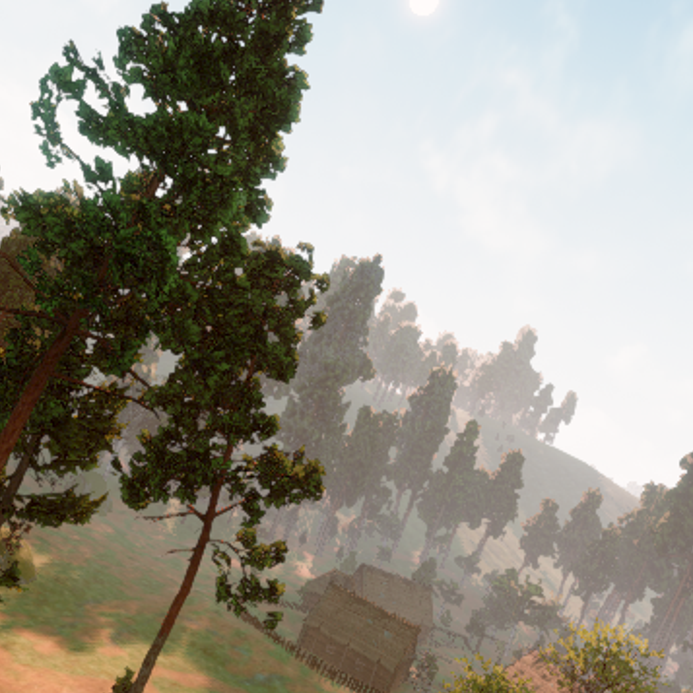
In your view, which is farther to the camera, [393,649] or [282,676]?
[393,649]

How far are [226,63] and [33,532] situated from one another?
61435 millimetres

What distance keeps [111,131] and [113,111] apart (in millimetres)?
1299

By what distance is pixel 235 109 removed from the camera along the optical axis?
2845cm

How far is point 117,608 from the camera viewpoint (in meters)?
59.0

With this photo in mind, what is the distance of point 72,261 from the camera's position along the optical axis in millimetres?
32945

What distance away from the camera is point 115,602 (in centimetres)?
6044

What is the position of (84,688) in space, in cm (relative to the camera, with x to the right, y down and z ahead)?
(-1848, 2390, 4091)

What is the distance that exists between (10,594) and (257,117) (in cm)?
4749

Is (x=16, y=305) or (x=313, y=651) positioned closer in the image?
(x=16, y=305)

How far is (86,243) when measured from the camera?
101 ft

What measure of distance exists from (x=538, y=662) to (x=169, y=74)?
80.8m

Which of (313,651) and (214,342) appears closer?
(214,342)

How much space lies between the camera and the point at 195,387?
2918cm

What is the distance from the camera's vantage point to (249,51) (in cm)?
2949

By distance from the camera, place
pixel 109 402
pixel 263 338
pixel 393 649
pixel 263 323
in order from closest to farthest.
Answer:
pixel 263 338
pixel 263 323
pixel 109 402
pixel 393 649

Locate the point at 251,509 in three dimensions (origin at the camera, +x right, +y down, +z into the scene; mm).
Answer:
(-4655, 7775, 28941)

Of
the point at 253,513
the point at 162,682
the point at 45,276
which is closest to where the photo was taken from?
the point at 45,276

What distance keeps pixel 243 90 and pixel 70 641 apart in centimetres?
4358

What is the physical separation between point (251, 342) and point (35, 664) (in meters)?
30.5

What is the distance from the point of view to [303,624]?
75555mm

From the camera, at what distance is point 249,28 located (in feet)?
99.0

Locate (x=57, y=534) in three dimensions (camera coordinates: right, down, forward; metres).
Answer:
(-35.73, 23.06, 72.42)
